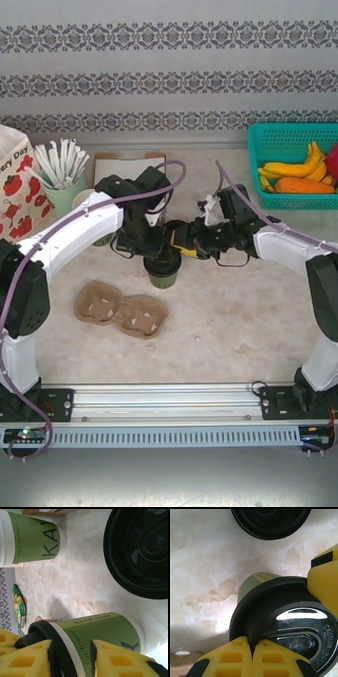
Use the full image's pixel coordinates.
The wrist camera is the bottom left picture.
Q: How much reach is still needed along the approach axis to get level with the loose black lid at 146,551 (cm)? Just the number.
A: 5.6
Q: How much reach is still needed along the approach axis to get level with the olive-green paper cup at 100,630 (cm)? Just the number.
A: 3.1
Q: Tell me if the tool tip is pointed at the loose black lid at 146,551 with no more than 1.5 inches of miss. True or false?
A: false
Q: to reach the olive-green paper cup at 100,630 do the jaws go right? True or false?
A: true
